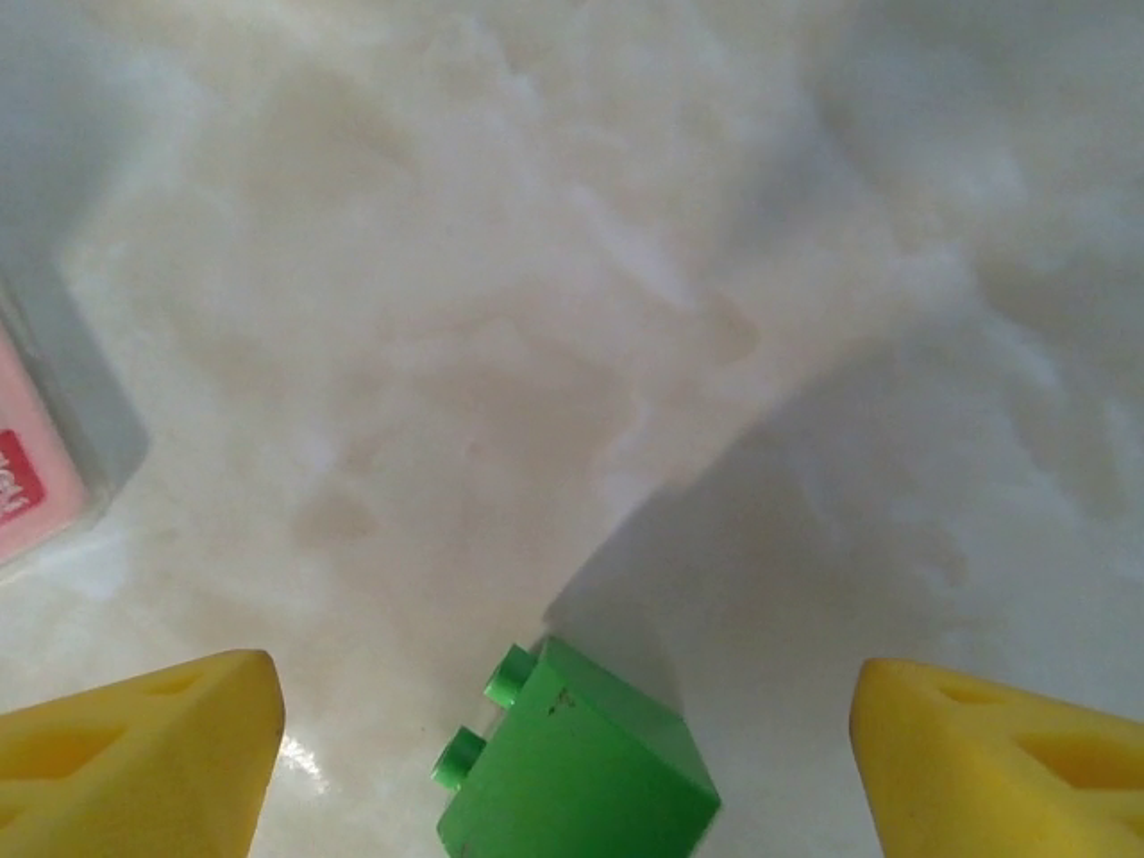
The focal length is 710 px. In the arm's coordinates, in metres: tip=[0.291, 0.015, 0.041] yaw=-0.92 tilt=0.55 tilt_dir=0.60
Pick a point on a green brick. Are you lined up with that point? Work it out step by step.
Green brick: pixel (581, 773)
Where the gripper would land: (564, 675)
Offset right in the image ~ 0.002 m
Offset up in the image ~ -0.012 m
Image right, in the arm's axes = (cos(yaw), sin(yaw)) = (cos(-0.92), sin(-0.92)) = (0.606, -0.796)
Image up, in the arm's axes = (-sin(yaw), cos(yaw)) = (0.796, 0.606)
Move = offset right * image right + offset up * image up = 0.002 * (0.606, -0.796) + (-0.012) * (0.796, 0.606) = (-0.008, -0.009) m
Target = tip + move = (0.291, 0.015) + (-0.008, -0.009) = (0.283, 0.006) m
Length of the move = sqrt((-0.008)**2 + (-0.009)**2) = 0.012 m
Lined up (within 0.02 m)? 0.012 < 0.02, so yes
